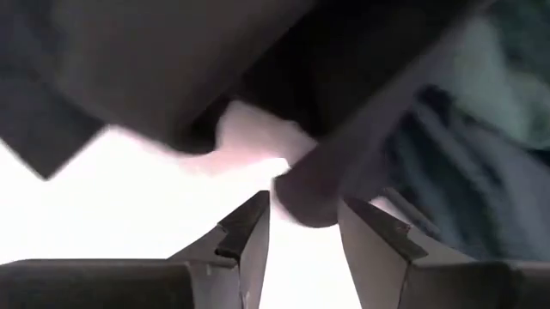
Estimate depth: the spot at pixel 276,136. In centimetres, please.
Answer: I'd say 21.0 centimetres.
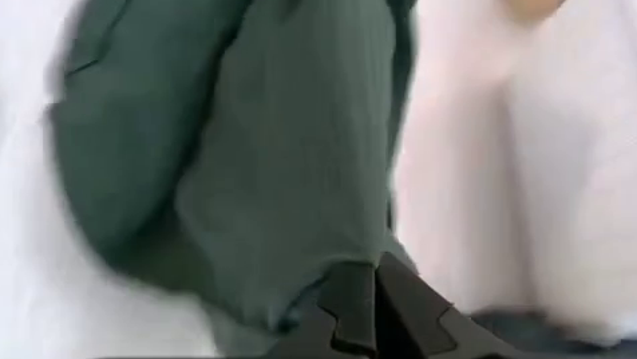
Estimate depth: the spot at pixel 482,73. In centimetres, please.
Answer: I'd say 61.2 centimetres.
